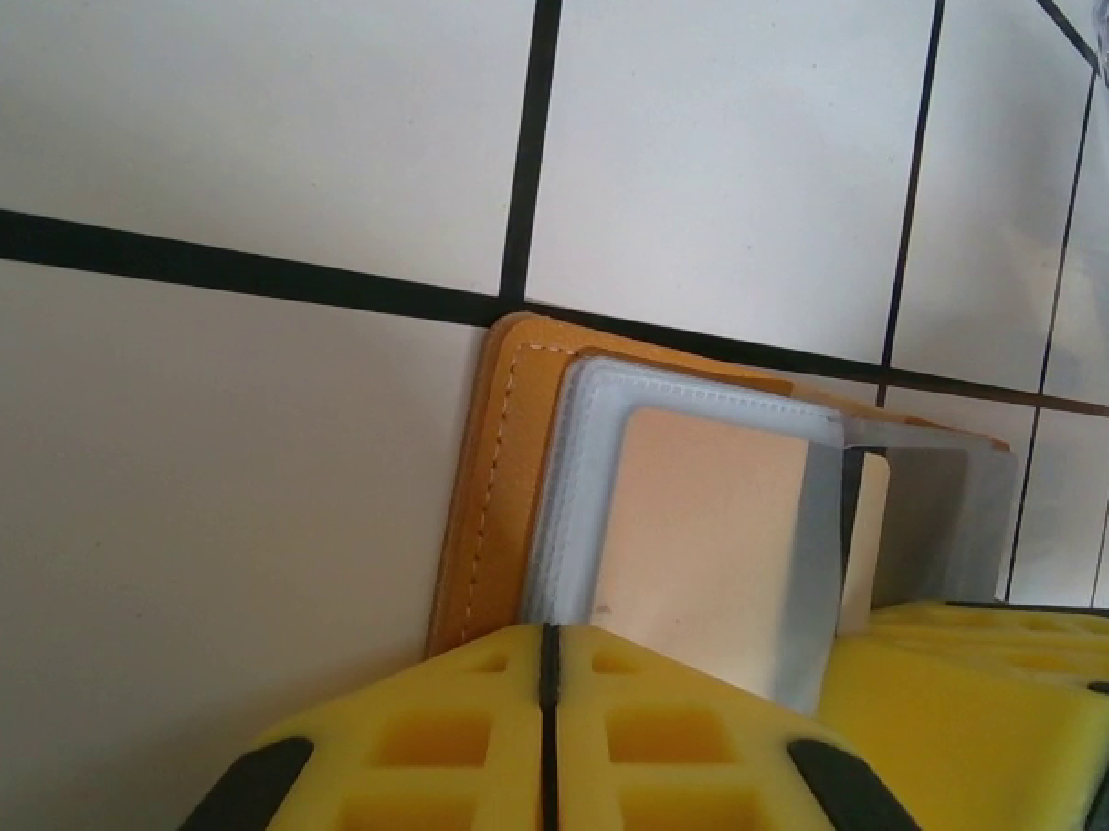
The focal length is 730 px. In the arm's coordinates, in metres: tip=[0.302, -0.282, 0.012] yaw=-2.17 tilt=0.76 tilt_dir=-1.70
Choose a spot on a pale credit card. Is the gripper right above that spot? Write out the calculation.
Pale credit card: at (707, 539)
Where the gripper would land: (519, 642)
Gap right in the image ~ 0.027 m
Gap up in the image ~ 0.011 m
Image right, in the arm's axes = (cos(yaw), sin(yaw)) = (cos(-2.17), sin(-2.17)) = (-0.564, -0.826)
Image up, in the arm's axes = (-sin(yaw), cos(yaw)) = (0.826, -0.564)
Move = gap right * image right + gap up * image up = 0.027 * (-0.564, -0.826) + 0.011 * (0.826, -0.564) = (-0.006, -0.029) m
New position = tip + move = (0.302, -0.282) + (-0.006, -0.029) = (0.296, -0.311) m
Length of the move = sqrt((-0.006)**2 + (-0.029)**2) = 0.030 m
Lined up (within 0.02 m)? 0.030 >= 0.02, so no
